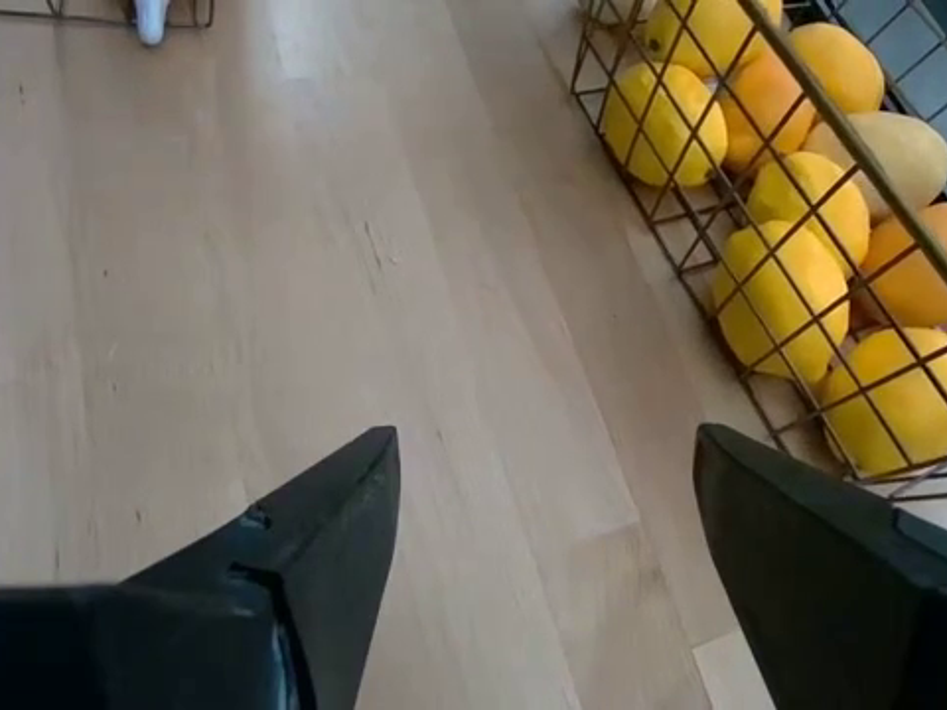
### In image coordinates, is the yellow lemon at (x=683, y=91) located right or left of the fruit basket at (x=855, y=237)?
Left.

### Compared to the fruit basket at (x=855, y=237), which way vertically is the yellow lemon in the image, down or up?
Up.

